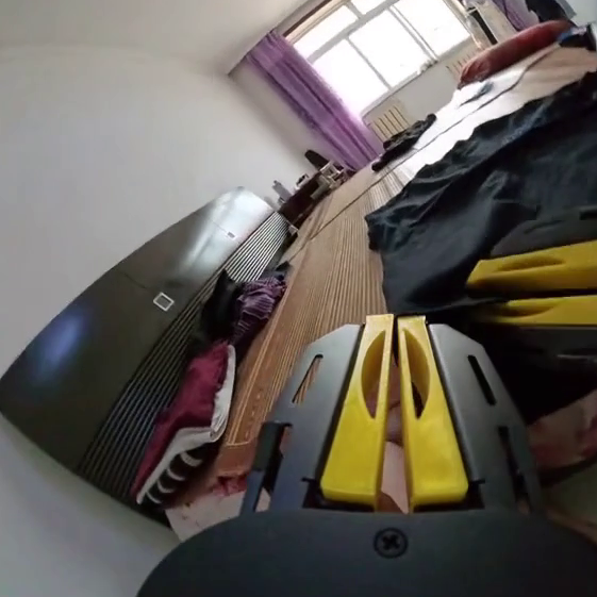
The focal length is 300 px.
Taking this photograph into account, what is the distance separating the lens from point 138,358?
1057 millimetres

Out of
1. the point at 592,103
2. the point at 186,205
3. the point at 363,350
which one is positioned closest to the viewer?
the point at 363,350

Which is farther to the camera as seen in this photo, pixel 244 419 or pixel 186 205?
pixel 186 205

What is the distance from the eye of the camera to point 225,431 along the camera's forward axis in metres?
0.603

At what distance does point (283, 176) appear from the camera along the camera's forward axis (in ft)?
11.150

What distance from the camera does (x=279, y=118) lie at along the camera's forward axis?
4.136 meters

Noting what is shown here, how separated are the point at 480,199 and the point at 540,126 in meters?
0.231

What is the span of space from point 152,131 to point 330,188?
147.7cm

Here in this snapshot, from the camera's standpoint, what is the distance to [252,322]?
970 mm

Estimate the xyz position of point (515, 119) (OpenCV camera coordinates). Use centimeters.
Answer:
(51.3, -47.8, 54.9)

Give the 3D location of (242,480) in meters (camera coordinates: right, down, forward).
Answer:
(-0.110, 0.294, 0.450)

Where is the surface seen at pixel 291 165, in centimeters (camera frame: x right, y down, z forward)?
(-16.5, -172.9, 379.2)

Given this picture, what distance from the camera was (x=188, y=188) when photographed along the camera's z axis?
196.8 cm

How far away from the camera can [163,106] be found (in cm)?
224.6

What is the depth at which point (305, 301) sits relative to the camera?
77.9 cm

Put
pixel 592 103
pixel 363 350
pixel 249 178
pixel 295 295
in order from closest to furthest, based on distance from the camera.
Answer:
pixel 363 350 → pixel 592 103 → pixel 295 295 → pixel 249 178

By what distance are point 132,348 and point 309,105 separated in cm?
408.2

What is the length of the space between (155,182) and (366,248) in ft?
5.274

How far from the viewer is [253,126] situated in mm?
3556

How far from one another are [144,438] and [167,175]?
1.620 m

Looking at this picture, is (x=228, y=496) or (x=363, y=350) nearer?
(x=363, y=350)

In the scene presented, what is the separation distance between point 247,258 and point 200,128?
159.6 cm

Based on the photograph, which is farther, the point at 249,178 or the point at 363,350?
the point at 249,178
